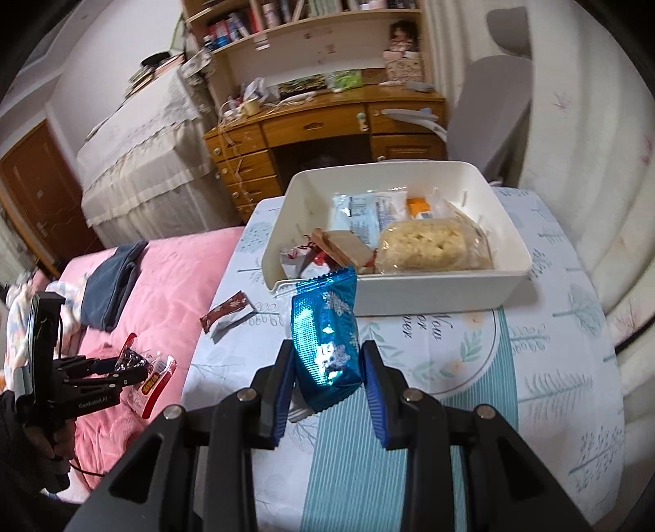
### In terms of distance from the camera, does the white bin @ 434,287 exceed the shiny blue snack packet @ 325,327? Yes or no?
Yes.

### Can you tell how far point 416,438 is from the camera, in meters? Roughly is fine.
0.06 m.

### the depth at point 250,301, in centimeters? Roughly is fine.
37 cm.

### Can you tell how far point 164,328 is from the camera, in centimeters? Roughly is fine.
55 cm.

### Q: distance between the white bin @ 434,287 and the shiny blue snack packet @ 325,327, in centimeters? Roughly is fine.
17 cm.

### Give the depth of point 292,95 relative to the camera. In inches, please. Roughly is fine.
41 in.

